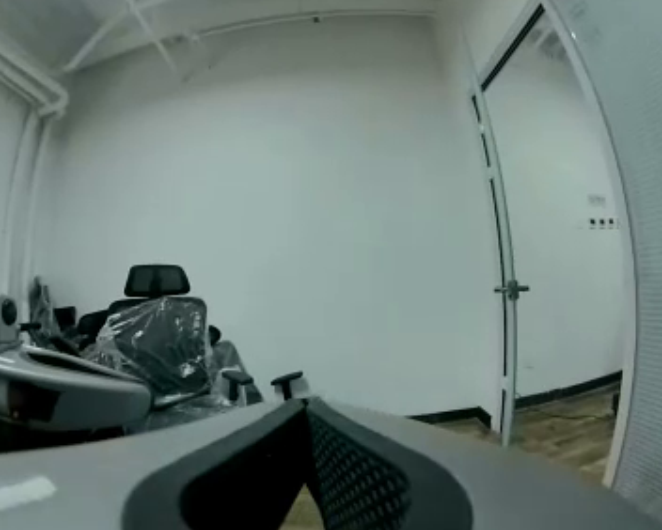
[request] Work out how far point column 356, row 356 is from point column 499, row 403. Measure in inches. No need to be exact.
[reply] 39 in
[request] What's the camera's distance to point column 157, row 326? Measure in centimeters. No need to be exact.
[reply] 123 cm
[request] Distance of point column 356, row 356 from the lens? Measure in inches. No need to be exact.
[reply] 73 in
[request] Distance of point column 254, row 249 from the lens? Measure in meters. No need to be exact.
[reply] 1.90 m
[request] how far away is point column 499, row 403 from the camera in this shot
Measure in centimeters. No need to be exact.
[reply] 160 cm
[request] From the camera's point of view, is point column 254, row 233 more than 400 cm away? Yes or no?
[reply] No
